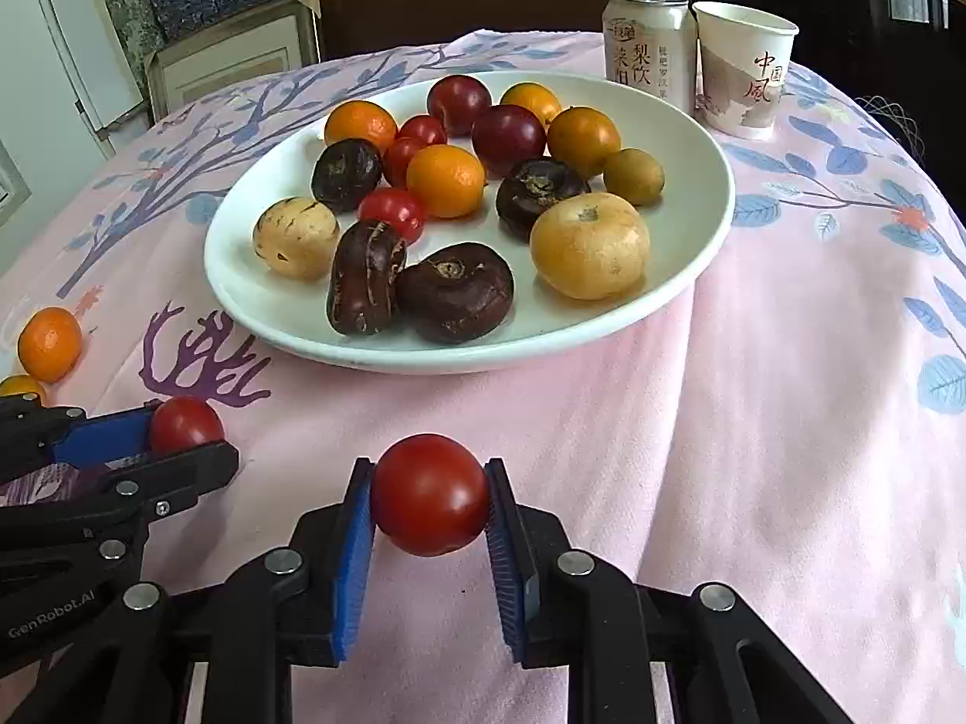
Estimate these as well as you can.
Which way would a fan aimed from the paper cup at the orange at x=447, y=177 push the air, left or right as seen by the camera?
Left.
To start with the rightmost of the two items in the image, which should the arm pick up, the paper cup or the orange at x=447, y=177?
The paper cup.
